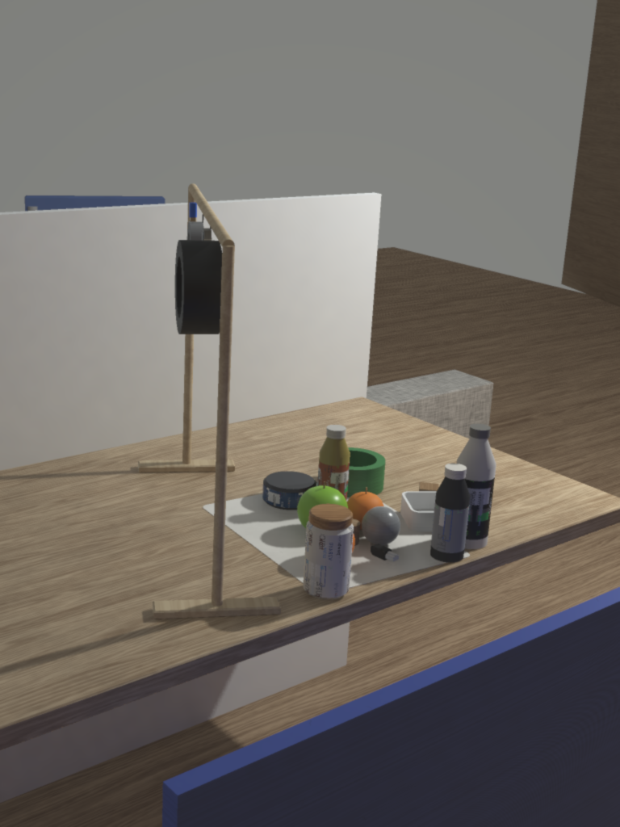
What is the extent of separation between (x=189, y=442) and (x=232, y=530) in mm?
252

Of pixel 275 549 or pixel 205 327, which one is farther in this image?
pixel 275 549

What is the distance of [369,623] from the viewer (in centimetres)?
273.8

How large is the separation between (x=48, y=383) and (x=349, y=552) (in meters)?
0.66

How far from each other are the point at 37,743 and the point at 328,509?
2.981 ft

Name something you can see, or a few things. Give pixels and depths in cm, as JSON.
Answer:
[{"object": "can", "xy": [286, 489], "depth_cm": 174.6}, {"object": "plug", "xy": [383, 552], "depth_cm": 159.9}]

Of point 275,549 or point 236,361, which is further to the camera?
point 236,361

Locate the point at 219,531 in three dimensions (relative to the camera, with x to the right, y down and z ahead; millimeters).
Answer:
(-112, 145, 1392)

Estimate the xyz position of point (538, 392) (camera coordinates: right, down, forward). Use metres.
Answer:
(0.949, -0.085, 4.685)

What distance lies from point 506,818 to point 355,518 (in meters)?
0.60

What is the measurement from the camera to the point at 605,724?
122.6 cm

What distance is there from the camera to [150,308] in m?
1.95

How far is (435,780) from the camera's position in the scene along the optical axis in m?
1.05

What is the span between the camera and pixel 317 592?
1473mm

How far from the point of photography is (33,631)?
136.4 centimetres

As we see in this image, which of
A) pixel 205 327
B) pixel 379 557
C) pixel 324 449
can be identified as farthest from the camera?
pixel 324 449

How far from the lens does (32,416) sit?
1859mm

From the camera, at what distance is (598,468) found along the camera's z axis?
3859 mm
